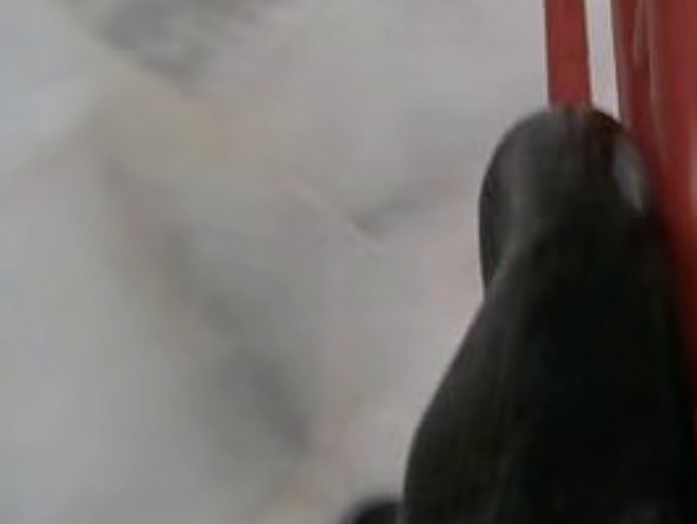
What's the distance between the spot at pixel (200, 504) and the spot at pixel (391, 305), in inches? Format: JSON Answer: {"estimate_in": 6.5}
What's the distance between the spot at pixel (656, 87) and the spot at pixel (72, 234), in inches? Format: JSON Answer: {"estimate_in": 25.7}
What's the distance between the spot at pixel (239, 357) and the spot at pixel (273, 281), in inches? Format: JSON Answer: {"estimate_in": 2.0}
